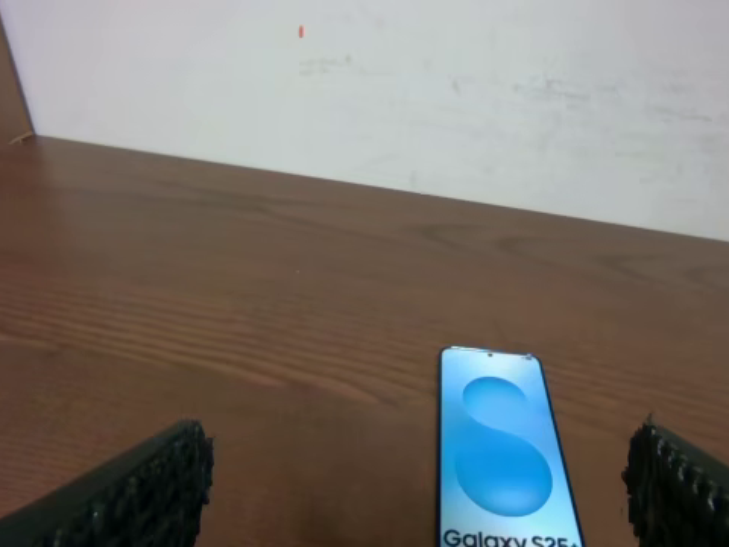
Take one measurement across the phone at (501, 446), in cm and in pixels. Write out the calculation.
Physical size ≈ 7.4 cm
Endpoints: (439, 446), (559, 446)
Size in pixels = 559 - 439 = 120 px
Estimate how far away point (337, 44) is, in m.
0.547
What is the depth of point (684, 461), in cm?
7.6
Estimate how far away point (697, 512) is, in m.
0.072
